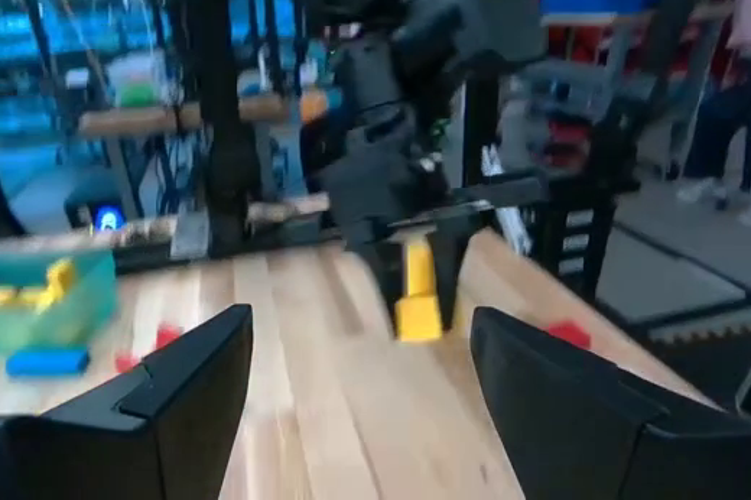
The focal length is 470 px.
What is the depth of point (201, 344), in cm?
8.1
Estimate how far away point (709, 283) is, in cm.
179.2
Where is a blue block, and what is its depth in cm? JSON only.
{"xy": [52, 361], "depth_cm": 45.5}
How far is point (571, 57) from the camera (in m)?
2.943
